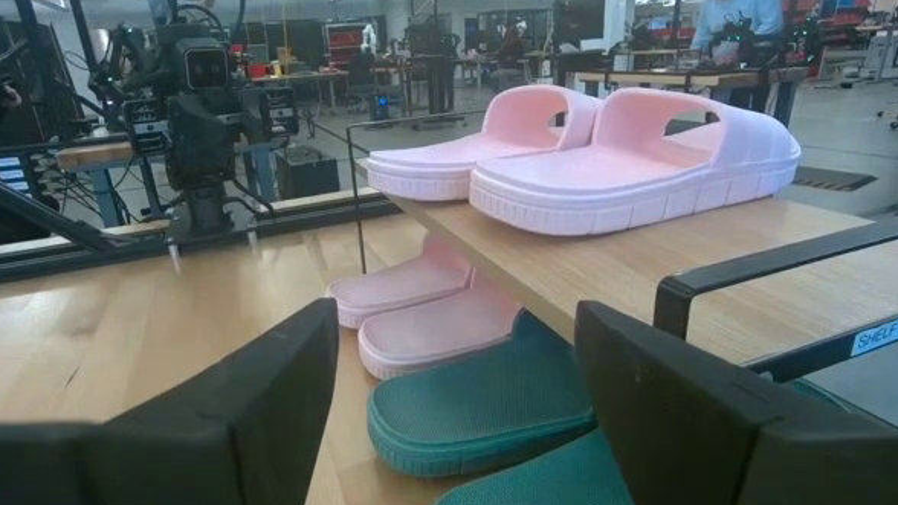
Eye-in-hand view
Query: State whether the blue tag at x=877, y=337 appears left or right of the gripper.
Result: Right.
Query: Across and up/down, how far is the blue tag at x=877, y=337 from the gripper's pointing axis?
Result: Right: 154 millimeters / down: 36 millimeters.
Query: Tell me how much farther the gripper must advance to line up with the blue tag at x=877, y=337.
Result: Approx. 57 millimeters.
